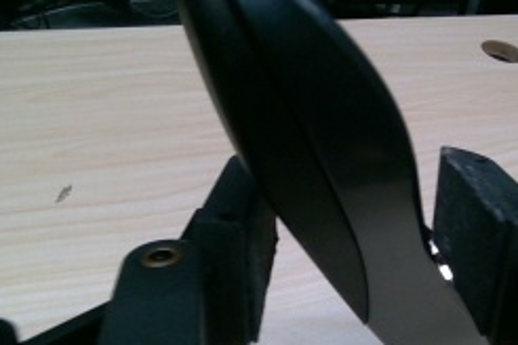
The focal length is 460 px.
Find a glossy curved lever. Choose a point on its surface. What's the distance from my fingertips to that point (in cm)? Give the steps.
Where the fingertips would meet: pixel (369, 193), depth: about 11.2 cm
Glossy curved lever: pixel (302, 97), depth: about 6.7 cm
Forward = object depth - fingertip depth = 6.7 - 11.2 = -4.5 cm
Right of the fingertips: about -1.4 cm
Down from the fingertips: about -1.5 cm
Total distance = sqrt(forward^2 + right^2 + down^2) = sqrt((-4.5)^2 + (-1.4)^2 + (-1.5)^2) = 4.9 cm
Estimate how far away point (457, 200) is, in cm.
9.5
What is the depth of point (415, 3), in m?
1.215
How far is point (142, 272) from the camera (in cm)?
6.9
